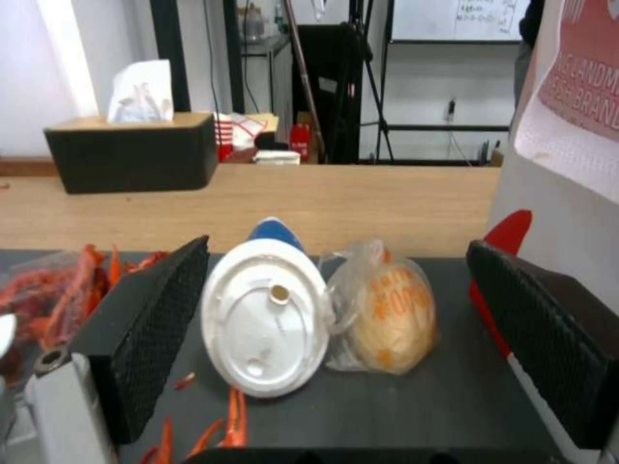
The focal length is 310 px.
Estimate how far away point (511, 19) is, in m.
2.160
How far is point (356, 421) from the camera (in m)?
0.219
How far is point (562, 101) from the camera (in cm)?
17.7
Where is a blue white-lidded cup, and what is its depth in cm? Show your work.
Position in the image: (264, 326)
Edges: (200, 317), (331, 317)
Span in the image = 331 - 200 = 131 px
True span: about 8.7 cm
Depth = focal length * true span / span in the image = 310 * 8.7 / 131 = 20.6 cm
